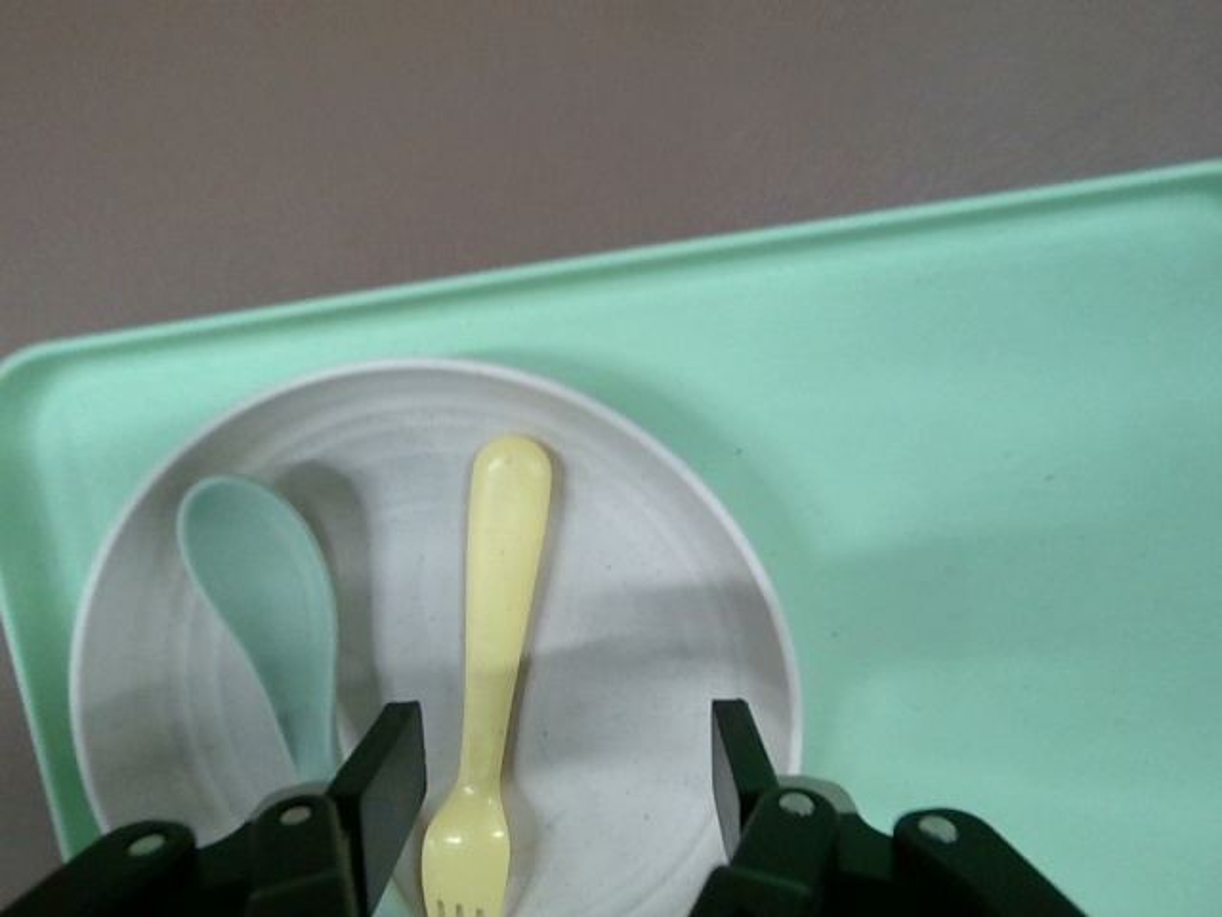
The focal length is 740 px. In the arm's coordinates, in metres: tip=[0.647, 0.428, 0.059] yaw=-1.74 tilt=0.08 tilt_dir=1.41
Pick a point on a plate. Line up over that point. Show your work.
Plate: at (655, 621)
Where the gripper would land: (591, 645)
Gap right in the image ~ 0.019 m
Gap up in the image ~ 0.007 m
Image right, in the arm's axes = (cos(yaw), sin(yaw)) = (cos(-1.74), sin(-1.74)) = (-0.168, -0.986)
Image up, in the arm's axes = (-sin(yaw), cos(yaw)) = (0.986, -0.168)
Move = gap right * image right + gap up * image up = 0.019 * (-0.168, -0.986) + 0.007 * (0.986, -0.168) = (0.004, -0.020) m
Target = tip + move = (0.647, 0.428) + (0.004, -0.020) = (0.651, 0.408) m
Distance to move = sqrt(0.004**2 + (-0.020)**2) = 0.02040 m
Already lined up (within 0.02 m)? 0.02040 >= 0.02, so no
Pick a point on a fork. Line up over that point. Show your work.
Fork: at (464, 860)
Where the gripper would land: (591, 645)
Gap right in the image ~ -0.037 m
Gap up in the image ~ -0.063 m
Image right, in the arm's axes = (cos(yaw), sin(yaw)) = (cos(-1.74), sin(-1.74)) = (-0.168, -0.986)
Image up, in the arm's axes = (-sin(yaw), cos(yaw)) = (0.986, -0.168)
Move = gap right * image right + gap up * image up = -0.037 * (-0.168, -0.986) + (-0.063) * (0.986, -0.168) = (-0.056, 0.047) m
Target = tip + move = (0.647, 0.428) + (-0.056, 0.047) = (0.591, 0.475) m
Distance to move = sqrt((-0.056)**2 + 0.047**2) = 0.073 m
Already lined up (within 0.02 m)? 0.073 >= 0.02, so no
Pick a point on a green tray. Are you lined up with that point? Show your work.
Green tray: at (948, 409)
Where the gripper would land: (591, 645)
Gap right in the image ~ 0.100 m
Gap up in the image ~ 0.067 m
Image right, in the arm's axes = (cos(yaw), sin(yaw)) = (cos(-1.74), sin(-1.74)) = (-0.168, -0.986)
Image up, in the arm's axes = (-sin(yaw), cos(yaw)) = (0.986, -0.168)
Move = gap right * image right + gap up * image up = 0.100 * (-0.168, -0.986) + 0.067 * (0.986, -0.168) = (0.049, -0.110) m
Target = tip + move = (0.647, 0.428) + (0.049, -0.110) = (0.696, 0.318) m
Distance to move = sqrt(0.049**2 + (-0.110)**2) = 0.120 m
Lined up (within 0.02 m)? 0.120 >= 0.02, so no
